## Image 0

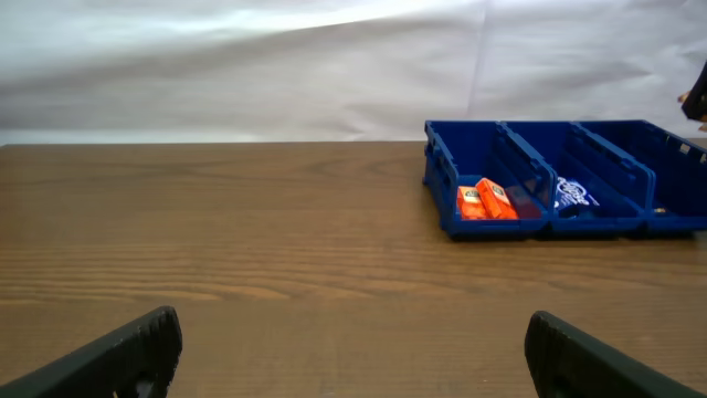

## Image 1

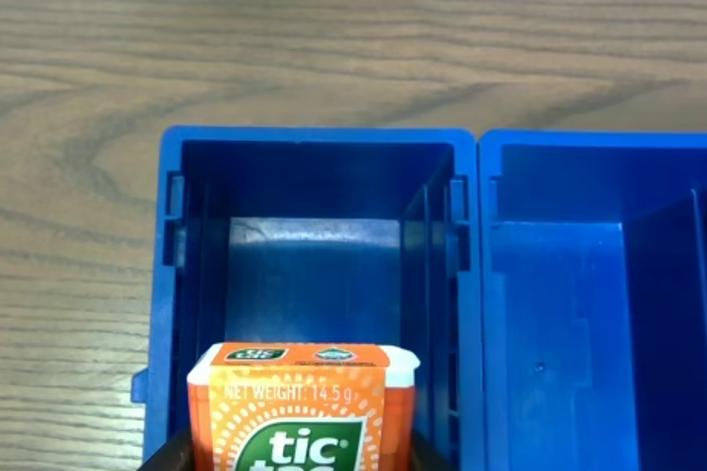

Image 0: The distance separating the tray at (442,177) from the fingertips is 32.6 centimetres.
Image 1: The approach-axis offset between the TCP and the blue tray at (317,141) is 8.7 centimetres.
